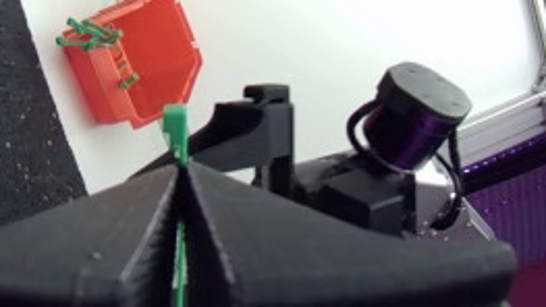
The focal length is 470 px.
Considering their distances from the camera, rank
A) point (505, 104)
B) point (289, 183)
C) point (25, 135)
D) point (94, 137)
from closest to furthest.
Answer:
point (289, 183) → point (25, 135) → point (94, 137) → point (505, 104)

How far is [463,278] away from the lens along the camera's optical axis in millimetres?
44

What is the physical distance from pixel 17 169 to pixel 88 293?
40.3cm

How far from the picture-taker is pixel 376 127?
0.306 m

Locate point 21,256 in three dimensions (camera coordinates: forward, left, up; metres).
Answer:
(0.044, 0.025, -0.012)

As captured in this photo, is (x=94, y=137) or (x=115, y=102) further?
(x=94, y=137)

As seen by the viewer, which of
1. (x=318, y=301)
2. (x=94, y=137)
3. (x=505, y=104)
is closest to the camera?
(x=318, y=301)

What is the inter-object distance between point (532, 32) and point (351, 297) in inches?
37.53

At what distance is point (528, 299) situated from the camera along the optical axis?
8.106 ft

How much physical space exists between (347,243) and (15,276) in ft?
0.116

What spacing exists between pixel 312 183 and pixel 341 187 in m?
0.019

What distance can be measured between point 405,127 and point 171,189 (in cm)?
22.5

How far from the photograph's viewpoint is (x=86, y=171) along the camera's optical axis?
0.532m

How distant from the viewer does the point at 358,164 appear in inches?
12.42

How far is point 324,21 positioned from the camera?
81.7 cm

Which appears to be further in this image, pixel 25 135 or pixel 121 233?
pixel 25 135

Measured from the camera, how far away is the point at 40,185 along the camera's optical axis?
0.414 m

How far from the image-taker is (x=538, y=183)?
2601mm

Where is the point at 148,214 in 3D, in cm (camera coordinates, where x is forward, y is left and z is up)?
(7.1, 1.9, -1.0)

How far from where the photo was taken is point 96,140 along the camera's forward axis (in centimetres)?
58.0

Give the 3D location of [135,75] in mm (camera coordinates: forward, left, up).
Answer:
(728, 220, 123)

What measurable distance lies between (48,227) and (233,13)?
805 millimetres
